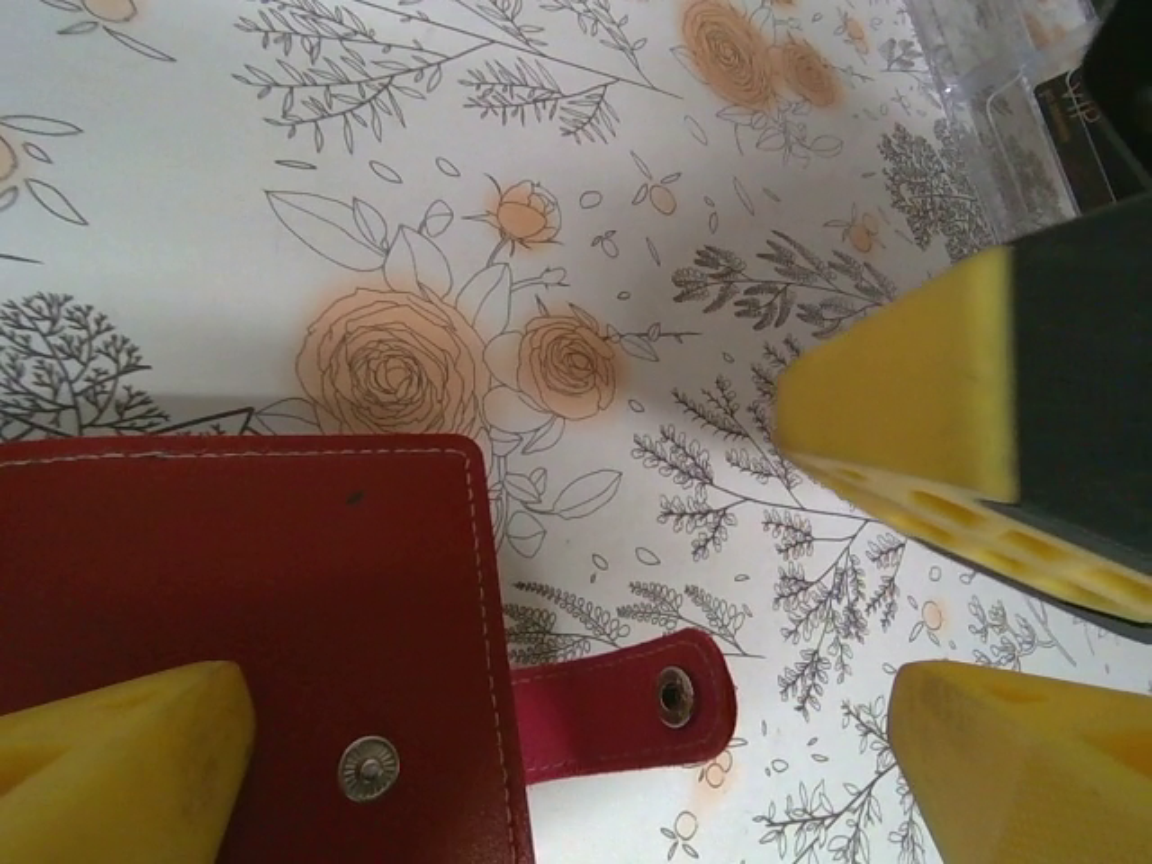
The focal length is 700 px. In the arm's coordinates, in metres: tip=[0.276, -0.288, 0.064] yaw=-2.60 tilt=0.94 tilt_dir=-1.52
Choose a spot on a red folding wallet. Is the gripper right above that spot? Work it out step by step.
Red folding wallet: at (317, 562)
Where the gripper would land: (516, 689)
Error right in the image ≈ -0.032 m
Error up in the image ≈ 0.019 m
Image right, in the arm's axes = (cos(yaw), sin(yaw)) = (cos(-2.60), sin(-2.60)) = (-0.857, -0.516)
Image up, in the arm's axes = (-sin(yaw), cos(yaw)) = (0.516, -0.857)
Move = error right × image right + error up × image up = -0.032 × (-0.857, -0.516) + 0.019 × (0.516, -0.857) = (0.037, 0.000) m
Target = tip + move = (0.276, -0.288) + (0.037, 0.000) = (0.313, -0.288) m
Distance to move = √(0.037² + 0.000²) = 0.037 m
Lined up (within 0.02 m)? 0.037 ≥ 0.02, so no
